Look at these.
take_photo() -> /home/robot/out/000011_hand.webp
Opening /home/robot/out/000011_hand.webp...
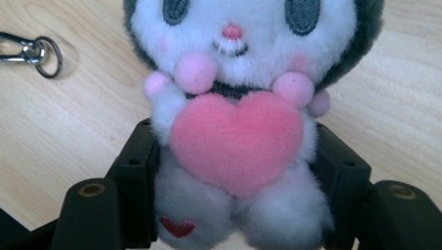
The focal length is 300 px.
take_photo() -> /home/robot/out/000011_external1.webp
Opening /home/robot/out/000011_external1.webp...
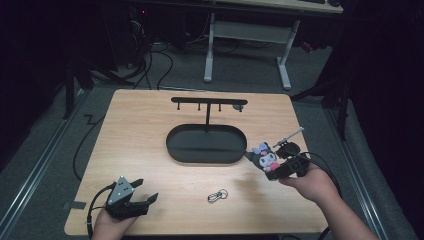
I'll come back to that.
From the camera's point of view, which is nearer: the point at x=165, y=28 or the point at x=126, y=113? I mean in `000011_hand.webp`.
The point at x=165, y=28
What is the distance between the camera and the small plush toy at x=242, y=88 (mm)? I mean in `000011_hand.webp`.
83 mm
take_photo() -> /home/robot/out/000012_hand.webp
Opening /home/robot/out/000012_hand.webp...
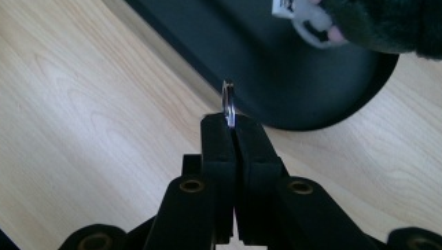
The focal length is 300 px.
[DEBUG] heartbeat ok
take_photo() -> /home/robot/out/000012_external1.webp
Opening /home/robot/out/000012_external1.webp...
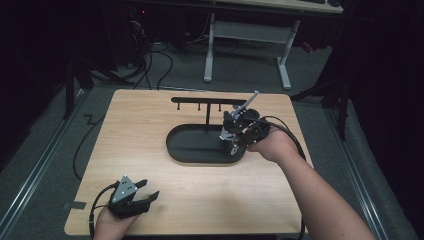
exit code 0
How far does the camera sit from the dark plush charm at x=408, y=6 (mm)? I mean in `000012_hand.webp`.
137 mm
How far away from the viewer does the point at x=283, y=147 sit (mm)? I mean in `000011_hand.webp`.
77 mm
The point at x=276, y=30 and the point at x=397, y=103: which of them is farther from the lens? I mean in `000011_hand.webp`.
The point at x=397, y=103
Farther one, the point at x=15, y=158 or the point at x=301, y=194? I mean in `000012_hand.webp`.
The point at x=15, y=158
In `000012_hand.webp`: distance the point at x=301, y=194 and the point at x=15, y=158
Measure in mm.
283 mm
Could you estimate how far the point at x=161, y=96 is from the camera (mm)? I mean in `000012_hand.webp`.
263 mm
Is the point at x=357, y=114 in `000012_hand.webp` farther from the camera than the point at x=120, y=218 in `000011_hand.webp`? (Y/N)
Y
